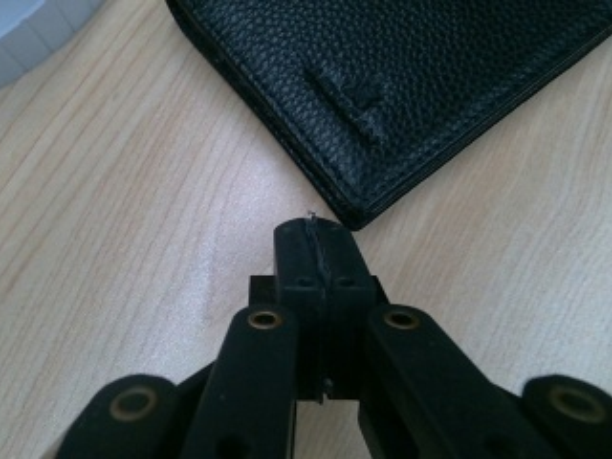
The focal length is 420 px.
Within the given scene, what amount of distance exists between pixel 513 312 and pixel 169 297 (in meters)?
0.095

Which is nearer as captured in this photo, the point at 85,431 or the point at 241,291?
the point at 85,431

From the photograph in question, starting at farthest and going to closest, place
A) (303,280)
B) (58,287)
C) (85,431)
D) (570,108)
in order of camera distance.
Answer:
(570,108) → (58,287) → (303,280) → (85,431)

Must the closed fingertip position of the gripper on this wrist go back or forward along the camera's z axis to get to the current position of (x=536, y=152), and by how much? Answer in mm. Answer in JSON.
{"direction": "forward", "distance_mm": 18}

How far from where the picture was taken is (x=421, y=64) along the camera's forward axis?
0.119 m

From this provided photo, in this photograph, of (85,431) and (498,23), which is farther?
(498,23)

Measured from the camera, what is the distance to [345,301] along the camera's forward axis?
7.8 cm

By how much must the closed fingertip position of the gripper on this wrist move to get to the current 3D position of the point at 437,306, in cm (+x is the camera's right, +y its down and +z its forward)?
(3.7, 1.4, 0.4)

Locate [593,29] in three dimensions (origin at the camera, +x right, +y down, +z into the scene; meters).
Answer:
(0.083, -0.058, 0.128)

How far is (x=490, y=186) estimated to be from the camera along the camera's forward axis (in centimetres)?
12.8

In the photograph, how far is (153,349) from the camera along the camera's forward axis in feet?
0.358

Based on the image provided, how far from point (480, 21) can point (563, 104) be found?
38 millimetres

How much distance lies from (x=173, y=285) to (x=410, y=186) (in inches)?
2.87

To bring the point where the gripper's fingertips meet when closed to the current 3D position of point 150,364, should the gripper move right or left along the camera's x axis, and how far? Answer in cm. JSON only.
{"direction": "left", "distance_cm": 4.1}

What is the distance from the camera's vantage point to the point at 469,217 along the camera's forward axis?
0.411 ft

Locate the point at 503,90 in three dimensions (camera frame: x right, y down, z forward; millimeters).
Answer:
(54, -38, 120)

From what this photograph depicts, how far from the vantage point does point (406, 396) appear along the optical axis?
59 mm

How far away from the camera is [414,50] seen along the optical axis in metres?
0.120

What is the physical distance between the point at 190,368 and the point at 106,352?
0.023 meters

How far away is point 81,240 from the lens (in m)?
0.114

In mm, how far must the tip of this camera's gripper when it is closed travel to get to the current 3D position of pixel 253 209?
21

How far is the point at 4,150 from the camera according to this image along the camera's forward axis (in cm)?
11.9

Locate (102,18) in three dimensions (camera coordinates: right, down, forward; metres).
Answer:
(-0.068, -0.071, 0.132)

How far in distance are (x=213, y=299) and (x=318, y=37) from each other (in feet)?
0.262

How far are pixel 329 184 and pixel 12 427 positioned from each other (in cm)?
10.6

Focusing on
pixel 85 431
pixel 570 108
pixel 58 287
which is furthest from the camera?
pixel 570 108

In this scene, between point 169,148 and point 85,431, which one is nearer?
point 85,431
